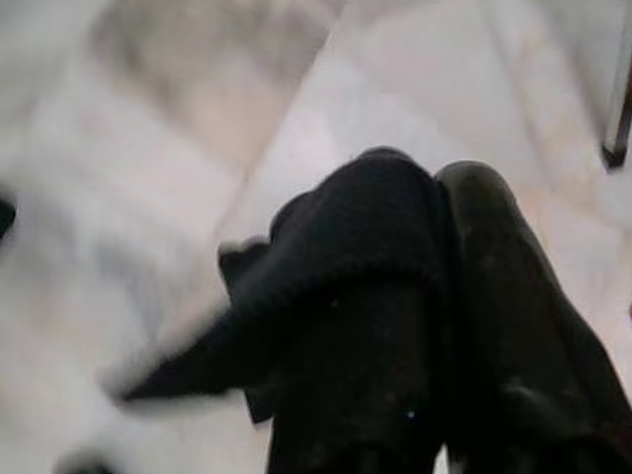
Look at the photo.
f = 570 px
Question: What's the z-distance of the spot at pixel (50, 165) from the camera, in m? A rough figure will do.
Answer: 0.77 m.

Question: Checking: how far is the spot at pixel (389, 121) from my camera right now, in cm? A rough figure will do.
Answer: Its depth is about 75 cm.

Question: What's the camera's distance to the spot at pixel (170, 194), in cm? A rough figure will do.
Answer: Maybe 74 cm.

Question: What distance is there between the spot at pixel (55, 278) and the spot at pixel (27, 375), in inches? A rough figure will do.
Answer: 5 in

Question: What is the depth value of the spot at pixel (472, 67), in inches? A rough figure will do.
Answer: Approximately 30 in.

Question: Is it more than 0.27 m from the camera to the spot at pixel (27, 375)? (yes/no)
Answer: Yes

